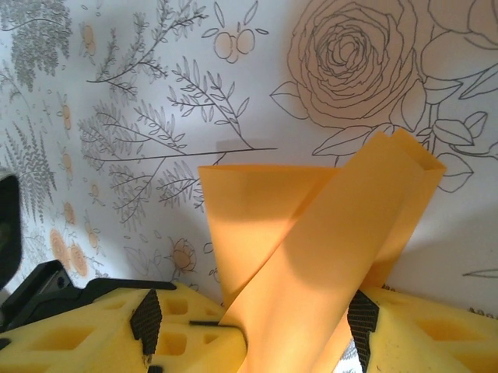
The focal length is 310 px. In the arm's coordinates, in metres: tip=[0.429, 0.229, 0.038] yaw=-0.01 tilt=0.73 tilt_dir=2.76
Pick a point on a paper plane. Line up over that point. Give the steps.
Paper plane: pixel (311, 249)
Spot straight below the gripper: (276, 286)
Error right in the image ≈ 0.014 m
Error up in the image ≈ 0.017 m
Image right, in the arm's axes = (cos(yaw), sin(yaw)) = (cos(-0.01), sin(-0.01)) = (1.000, -0.010)
Image up, in the arm's axes = (-sin(yaw), cos(yaw)) = (0.010, 1.000)
Move = error right × image right + error up × image up = 0.014 × (1.000, -0.010) + 0.017 × (0.010, 1.000) = (0.014, 0.017) m
Target = tip + move = (0.429, 0.229) + (0.014, 0.017) = (0.443, 0.246) m
Distance to move = √(0.014² + 0.017²) = 0.022 m
Lined up already (within 0.02 m)? 0.022 ≥ 0.02, so no
